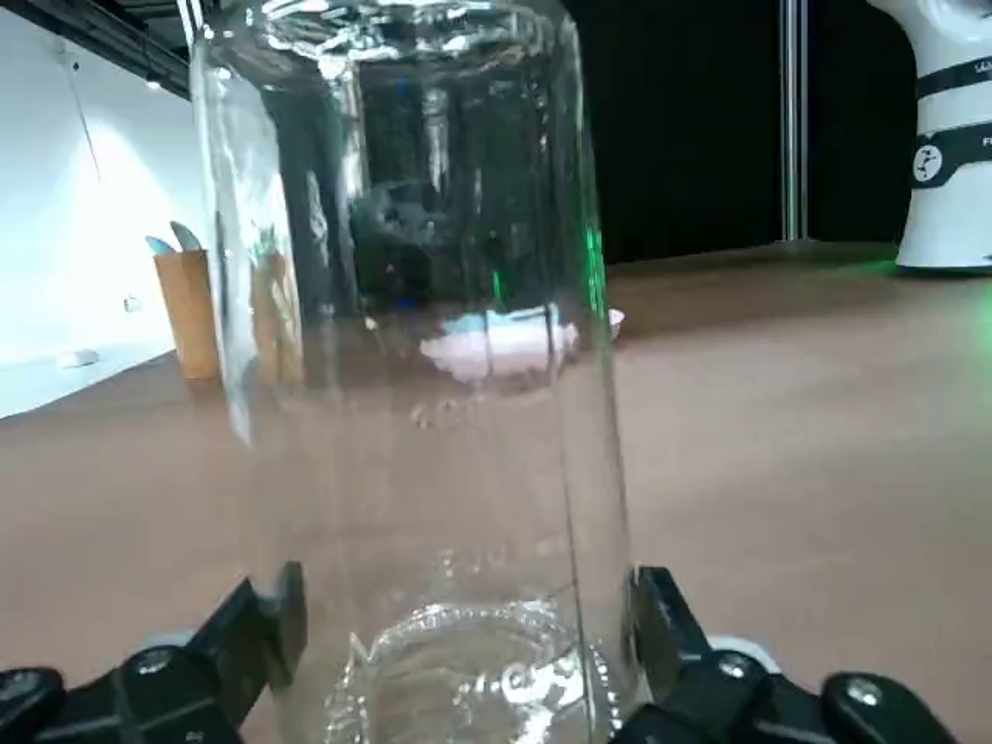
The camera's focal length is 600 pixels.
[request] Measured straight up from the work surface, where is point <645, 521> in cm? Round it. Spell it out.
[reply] zero centimetres
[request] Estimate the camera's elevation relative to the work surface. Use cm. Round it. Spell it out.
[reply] twelve centimetres
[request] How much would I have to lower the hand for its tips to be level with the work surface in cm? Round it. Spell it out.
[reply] three centimetres
